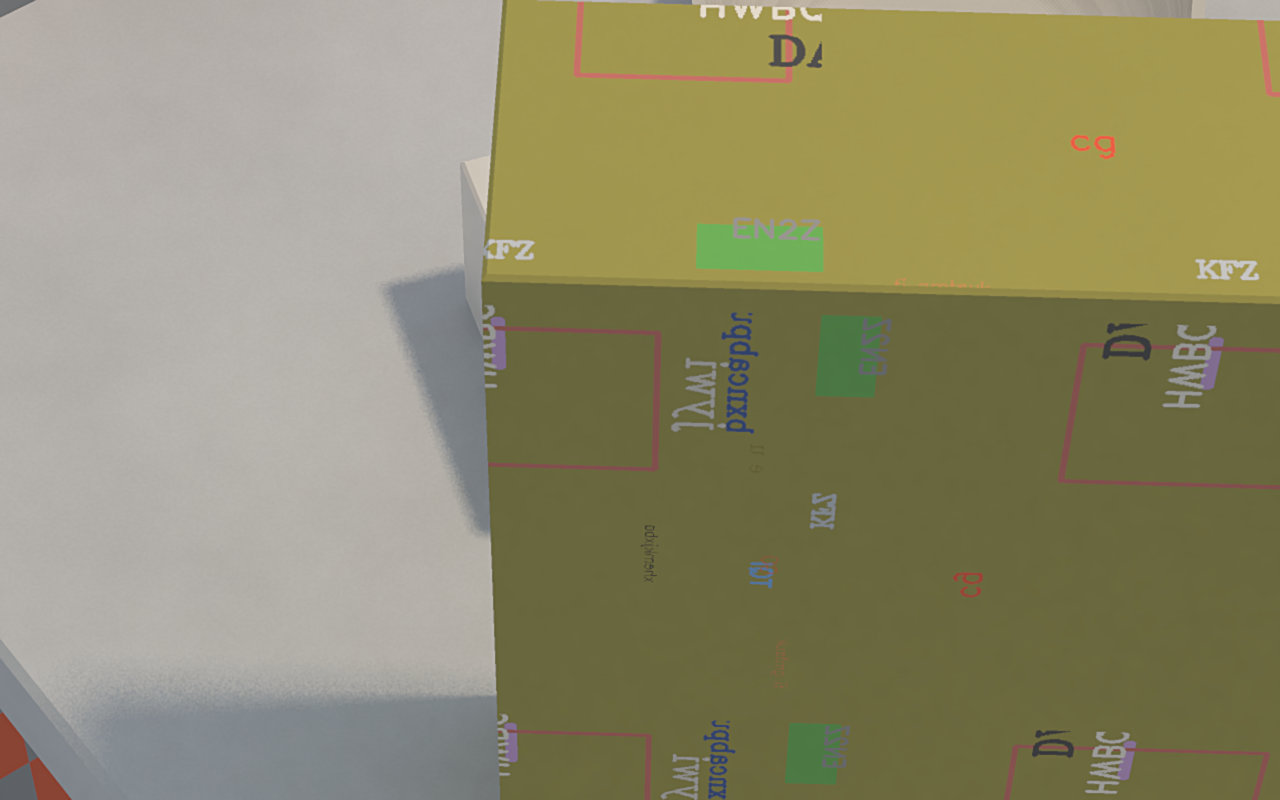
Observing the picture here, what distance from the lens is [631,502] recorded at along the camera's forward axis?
0.555m

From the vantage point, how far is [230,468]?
0.741 m

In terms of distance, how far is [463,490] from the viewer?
0.738m

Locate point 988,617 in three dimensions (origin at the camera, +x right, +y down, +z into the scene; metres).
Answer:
(0.058, 0.036, 0.577)

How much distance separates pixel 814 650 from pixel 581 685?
41 mm

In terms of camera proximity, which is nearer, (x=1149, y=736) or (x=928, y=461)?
(x=928, y=461)

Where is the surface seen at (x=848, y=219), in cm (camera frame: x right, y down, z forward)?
(3.2, -2.7, 52.3)

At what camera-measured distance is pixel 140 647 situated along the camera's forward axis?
0.711m

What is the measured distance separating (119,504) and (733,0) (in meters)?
0.191

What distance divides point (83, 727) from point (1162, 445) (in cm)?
25.7

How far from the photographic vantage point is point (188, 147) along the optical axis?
80.1 centimetres

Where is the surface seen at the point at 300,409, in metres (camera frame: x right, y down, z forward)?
(-0.074, 0.002, 0.751)

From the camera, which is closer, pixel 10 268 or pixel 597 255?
pixel 597 255

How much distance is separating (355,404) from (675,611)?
0.624 ft

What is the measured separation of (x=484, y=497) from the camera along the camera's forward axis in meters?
0.736

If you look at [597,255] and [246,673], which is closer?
[597,255]

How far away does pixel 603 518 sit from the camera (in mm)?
559

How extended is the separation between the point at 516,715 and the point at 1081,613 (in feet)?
0.331

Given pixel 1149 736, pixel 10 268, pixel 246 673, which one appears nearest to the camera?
pixel 1149 736

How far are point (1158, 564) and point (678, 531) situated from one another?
0.079m

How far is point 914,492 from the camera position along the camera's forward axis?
0.551 m

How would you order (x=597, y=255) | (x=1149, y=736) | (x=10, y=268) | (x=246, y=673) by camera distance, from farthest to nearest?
(x=10, y=268) → (x=246, y=673) → (x=1149, y=736) → (x=597, y=255)

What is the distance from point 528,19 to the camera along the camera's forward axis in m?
0.549
